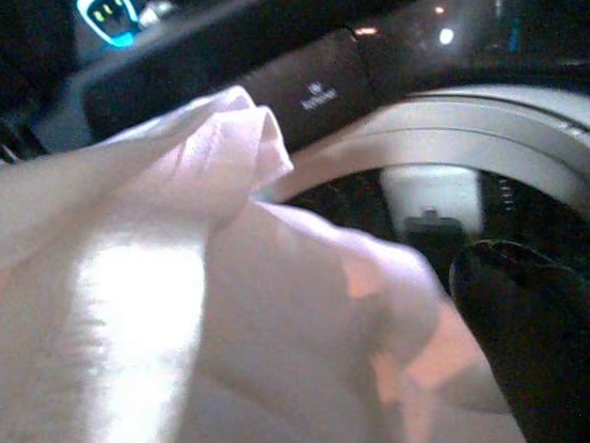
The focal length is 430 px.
please estimate depth for point column 522, row 412
I need it in millimeters.
Answer:
74
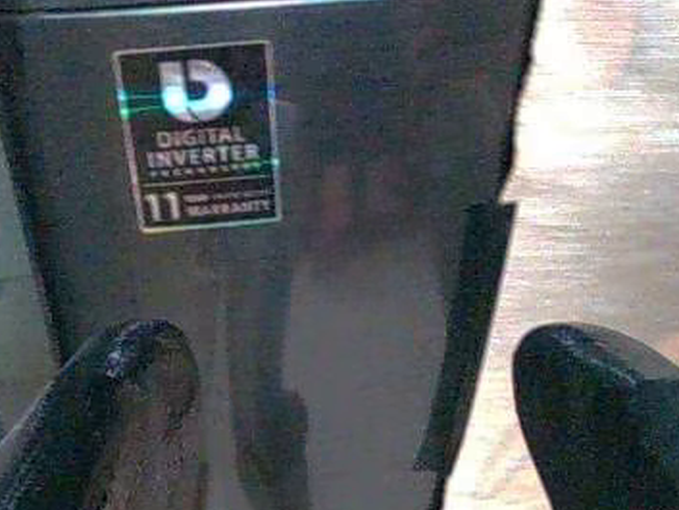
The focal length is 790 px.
please estimate depth for point column 608, row 347
I need it in millimeters.
Answer:
89
